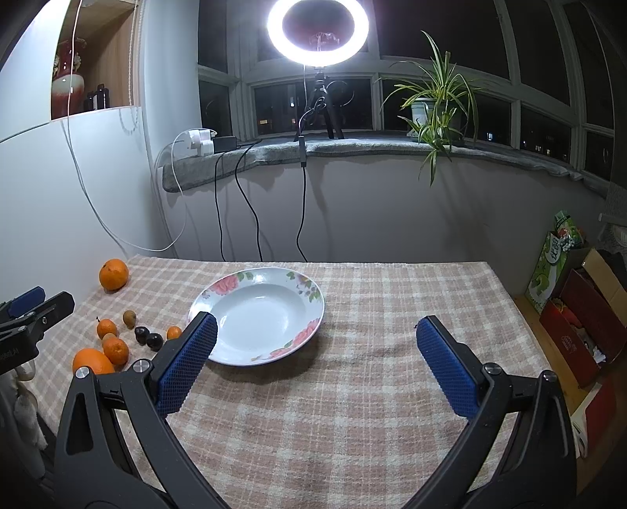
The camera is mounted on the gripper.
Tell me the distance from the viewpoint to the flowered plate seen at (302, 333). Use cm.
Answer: The camera is 25.5 centimeters from the flowered plate seen at (302, 333).
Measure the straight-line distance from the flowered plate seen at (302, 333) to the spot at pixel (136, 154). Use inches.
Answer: roughly 24.7 inches
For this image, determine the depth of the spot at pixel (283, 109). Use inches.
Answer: The camera is 45.3 inches from the spot at pixel (283, 109).
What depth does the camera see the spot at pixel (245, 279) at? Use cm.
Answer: Roughly 34.7 centimeters.
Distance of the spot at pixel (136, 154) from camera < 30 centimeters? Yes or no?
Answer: No
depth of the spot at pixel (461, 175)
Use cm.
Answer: Estimated at 46.8 centimeters.
